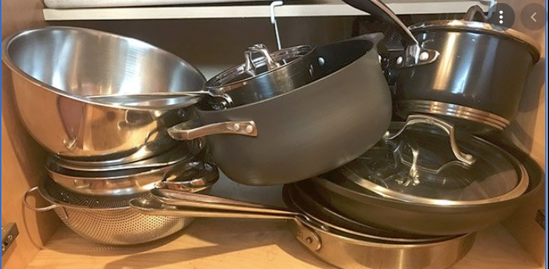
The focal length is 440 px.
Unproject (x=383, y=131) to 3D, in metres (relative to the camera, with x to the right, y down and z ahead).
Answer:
(0.17, 0.00, 0.68)

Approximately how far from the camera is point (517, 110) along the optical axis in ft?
2.41

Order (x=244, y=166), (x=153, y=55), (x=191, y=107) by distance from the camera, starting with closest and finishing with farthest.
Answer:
1. (x=244, y=166)
2. (x=191, y=107)
3. (x=153, y=55)

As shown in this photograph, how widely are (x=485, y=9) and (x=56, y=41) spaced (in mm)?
797

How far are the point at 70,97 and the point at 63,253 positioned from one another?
32 centimetres

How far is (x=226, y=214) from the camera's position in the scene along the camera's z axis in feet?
2.23

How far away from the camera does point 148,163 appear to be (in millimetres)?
741

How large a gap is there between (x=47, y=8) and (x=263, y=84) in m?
0.45

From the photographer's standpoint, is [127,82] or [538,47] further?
[127,82]

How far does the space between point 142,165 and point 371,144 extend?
37 centimetres

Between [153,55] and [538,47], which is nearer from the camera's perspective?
[538,47]

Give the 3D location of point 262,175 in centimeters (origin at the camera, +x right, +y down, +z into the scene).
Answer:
(-2, 6, 65)

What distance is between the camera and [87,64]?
2.91 feet

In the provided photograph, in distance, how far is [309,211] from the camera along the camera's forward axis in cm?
75

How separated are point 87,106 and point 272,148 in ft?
0.90

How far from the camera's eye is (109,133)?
677 millimetres

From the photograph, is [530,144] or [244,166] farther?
[530,144]

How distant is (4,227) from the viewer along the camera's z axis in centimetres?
70

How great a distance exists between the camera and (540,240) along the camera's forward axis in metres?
0.74

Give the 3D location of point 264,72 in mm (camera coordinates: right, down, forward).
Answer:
(-17, -103, 737)

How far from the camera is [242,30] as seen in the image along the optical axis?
3.40 ft

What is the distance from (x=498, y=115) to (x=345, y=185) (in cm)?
26

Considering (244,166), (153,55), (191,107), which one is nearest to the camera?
(244,166)
